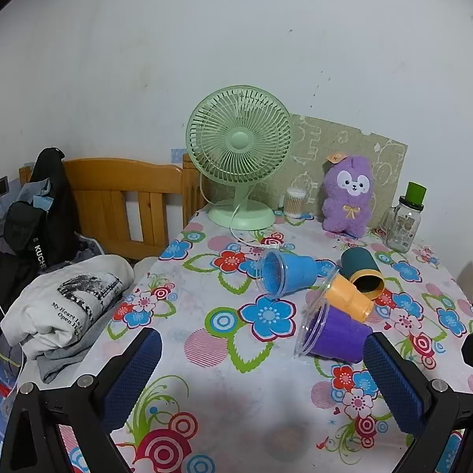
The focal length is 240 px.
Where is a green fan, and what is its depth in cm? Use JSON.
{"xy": [239, 129], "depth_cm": 41.0}
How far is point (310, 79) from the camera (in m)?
0.503
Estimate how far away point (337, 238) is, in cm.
59.7
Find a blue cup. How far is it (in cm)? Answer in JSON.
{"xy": [283, 274], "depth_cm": 34.3}
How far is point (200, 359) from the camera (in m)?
0.271
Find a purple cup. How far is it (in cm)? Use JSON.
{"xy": [329, 333], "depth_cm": 25.7}
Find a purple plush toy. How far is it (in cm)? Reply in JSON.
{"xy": [347, 183], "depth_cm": 57.4}
